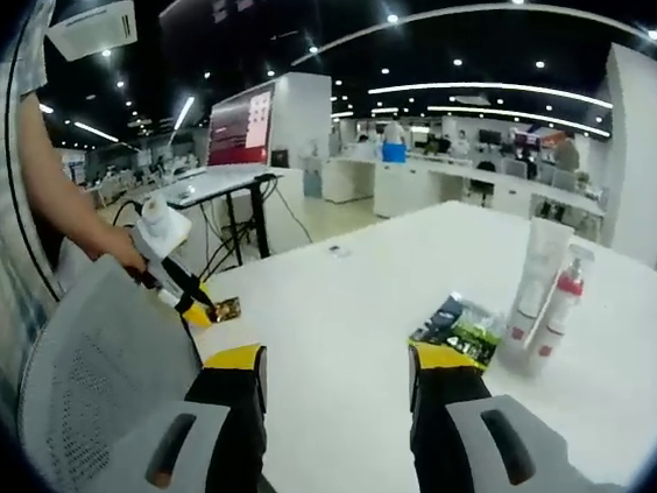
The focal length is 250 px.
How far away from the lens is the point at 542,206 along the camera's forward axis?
9.164 feet

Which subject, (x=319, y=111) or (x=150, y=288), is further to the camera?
(x=319, y=111)

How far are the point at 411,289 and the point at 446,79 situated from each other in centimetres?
554.6

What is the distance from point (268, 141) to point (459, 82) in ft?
17.689

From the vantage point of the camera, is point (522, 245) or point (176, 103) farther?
point (176, 103)

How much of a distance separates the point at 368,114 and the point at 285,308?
5961 millimetres

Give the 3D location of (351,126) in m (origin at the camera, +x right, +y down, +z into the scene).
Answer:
(0.516, -2.804, 5.272)

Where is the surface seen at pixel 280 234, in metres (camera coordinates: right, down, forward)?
(-0.444, -0.106, 2.235)

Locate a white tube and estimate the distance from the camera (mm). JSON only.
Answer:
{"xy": [541, 269], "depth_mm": 206}

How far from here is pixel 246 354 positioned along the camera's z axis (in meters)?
0.099

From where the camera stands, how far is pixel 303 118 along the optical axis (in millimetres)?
4305

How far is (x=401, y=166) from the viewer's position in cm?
278.6

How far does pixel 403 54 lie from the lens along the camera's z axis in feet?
10.751

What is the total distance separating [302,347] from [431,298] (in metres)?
0.238

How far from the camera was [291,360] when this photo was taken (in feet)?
0.967

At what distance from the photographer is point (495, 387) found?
0.214 metres

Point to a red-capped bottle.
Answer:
(563, 300)

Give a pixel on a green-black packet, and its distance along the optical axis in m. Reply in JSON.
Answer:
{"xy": [459, 325], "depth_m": 0.328}

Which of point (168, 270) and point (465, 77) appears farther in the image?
point (465, 77)

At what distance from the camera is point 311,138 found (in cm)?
449.2

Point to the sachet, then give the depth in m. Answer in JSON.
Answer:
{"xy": [225, 309], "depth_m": 0.385}
